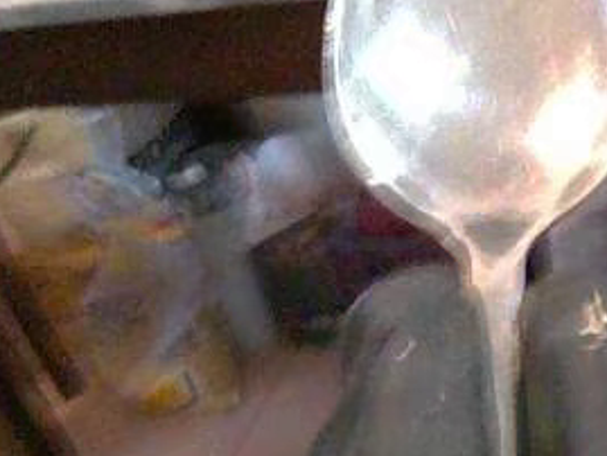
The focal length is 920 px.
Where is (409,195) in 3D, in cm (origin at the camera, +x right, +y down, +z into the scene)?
(1.3, -0.4, 11.2)

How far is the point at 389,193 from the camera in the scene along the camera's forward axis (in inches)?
4.47

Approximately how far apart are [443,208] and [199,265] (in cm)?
121.3

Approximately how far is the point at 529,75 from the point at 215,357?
1.29 metres

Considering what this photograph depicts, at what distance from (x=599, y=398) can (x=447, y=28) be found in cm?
6.0

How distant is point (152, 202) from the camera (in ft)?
4.20

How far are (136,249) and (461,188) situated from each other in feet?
4.05

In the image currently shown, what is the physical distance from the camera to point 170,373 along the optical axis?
4.597 feet

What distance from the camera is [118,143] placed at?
1.43m

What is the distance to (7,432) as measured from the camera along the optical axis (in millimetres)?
1128

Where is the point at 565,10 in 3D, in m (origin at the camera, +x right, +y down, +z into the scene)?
(0.033, -0.027, 0.112)

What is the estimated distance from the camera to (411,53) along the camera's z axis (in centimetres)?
11.4

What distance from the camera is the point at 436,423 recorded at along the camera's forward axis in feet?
0.22

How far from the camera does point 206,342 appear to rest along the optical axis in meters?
1.35

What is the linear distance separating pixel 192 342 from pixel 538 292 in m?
1.29

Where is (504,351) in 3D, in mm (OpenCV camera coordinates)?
(22, 13, 98)

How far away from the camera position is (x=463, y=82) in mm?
112
